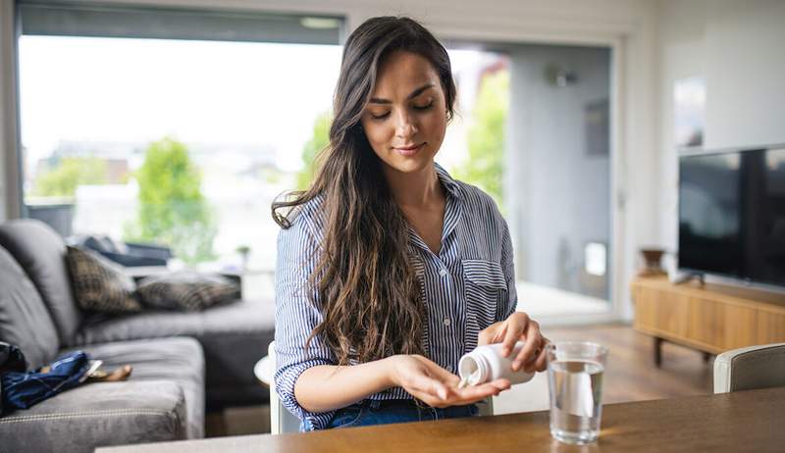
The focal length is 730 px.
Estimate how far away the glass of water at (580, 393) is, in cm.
82.0
